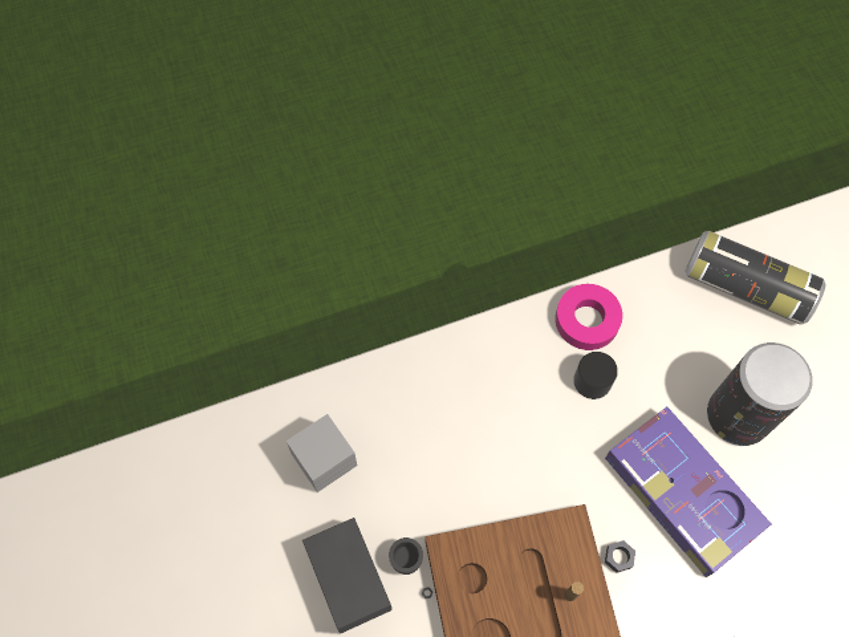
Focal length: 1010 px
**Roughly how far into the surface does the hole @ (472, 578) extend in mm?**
11 millimetres

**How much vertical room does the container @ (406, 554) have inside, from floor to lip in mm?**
17 millimetres

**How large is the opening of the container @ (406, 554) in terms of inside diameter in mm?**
25 millimetres

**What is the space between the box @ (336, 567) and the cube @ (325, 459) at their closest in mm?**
45 millimetres

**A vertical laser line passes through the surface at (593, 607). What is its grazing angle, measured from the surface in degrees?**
90 deg

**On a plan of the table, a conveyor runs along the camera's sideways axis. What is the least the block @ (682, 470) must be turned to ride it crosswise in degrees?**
38 deg

